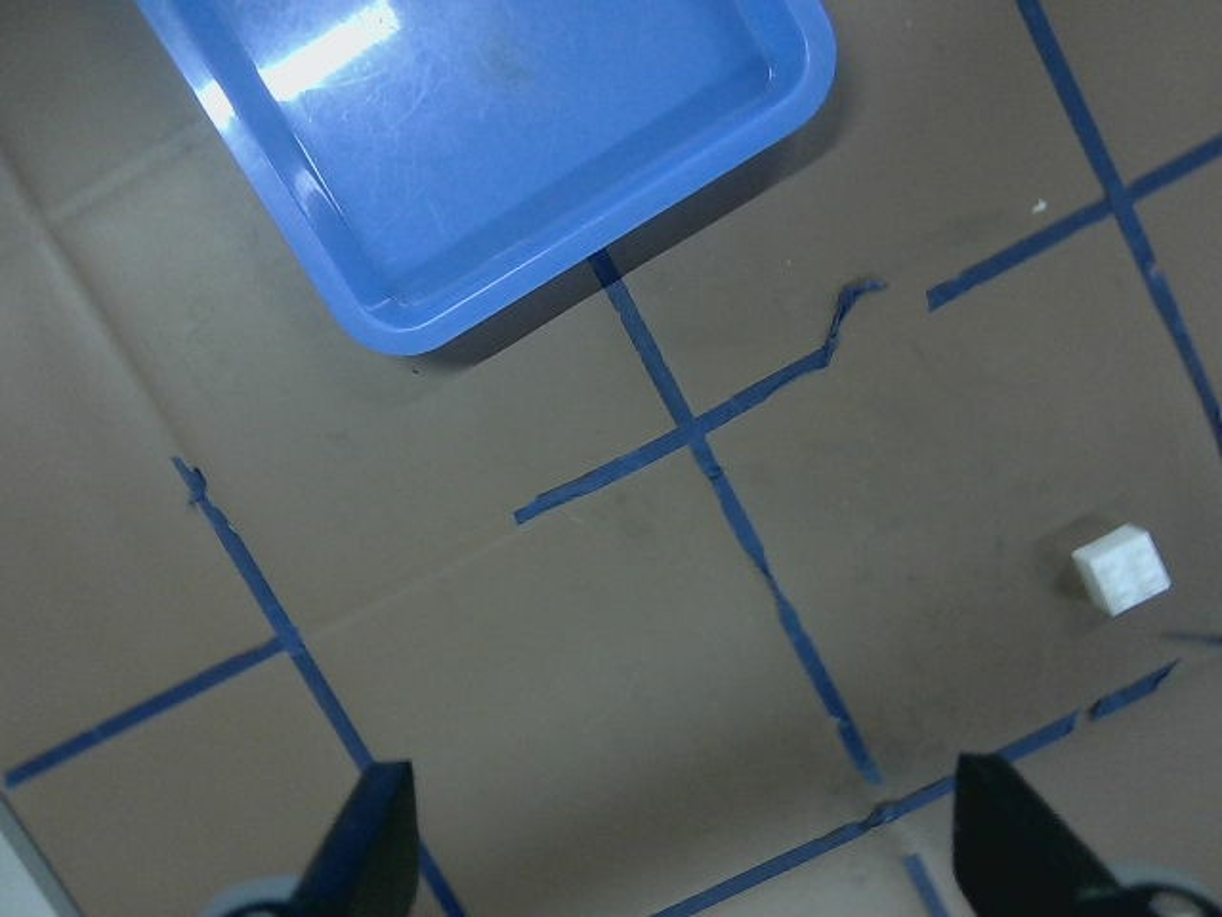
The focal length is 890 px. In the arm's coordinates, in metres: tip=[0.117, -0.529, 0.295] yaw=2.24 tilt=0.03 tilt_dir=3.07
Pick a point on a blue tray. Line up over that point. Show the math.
Blue tray: at (443, 151)
Going straight down, the gripper lands at: (628, 518)
Gap right in the image ≈ -0.086 m
Gap up in the image ≈ 0.186 m
Image right, in the arm's axes = (cos(yaw), sin(yaw)) = (cos(2.24), sin(2.24)) = (-0.620, 0.784)
Image up, in the arm's axes = (-sin(yaw), cos(yaw)) = (-0.784, -0.620)
Move = gap right × image right + gap up × image up = -0.086 × (-0.620, 0.784) + 0.186 × (-0.784, -0.620) = (-0.093, -0.183) m
Goal = tip + move = (0.117, -0.529) + (-0.093, -0.183) = (0.024, -0.712) m
Distance to move = √((-0.093)² + (-0.183)²) = 0.205 m
Lined up to begin with (within 0.02 m)? 0.205 ≥ 0.02, so no
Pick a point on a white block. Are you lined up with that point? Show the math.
White block: at (1121, 568)
Going straight down, the gripper lands at: (628, 518)
Gap right in the image ≈ 0.243 m
Gap up in the image ≈ -0.028 m
Image right, in the arm's axes = (cos(yaw), sin(yaw)) = (cos(2.24), sin(2.24)) = (-0.620, 0.784)
Image up, in the arm's axes = (-sin(yaw), cos(yaw)) = (-0.784, -0.620)
Move = gap right × image right + gap up × image up = 0.243 × (-0.620, 0.784) + (-0.028) × (-0.784, -0.620) = (-0.129, 0.208) m
Goal = tip + move = (0.117, -0.529) + (-0.129, 0.208) = (-0.012, -0.321) m
Distance to move = √((-0.129)² + 0.208²) = 0.245 m
Lined up (within 0.02 m)? 0.245 ≥ 0.02, so no
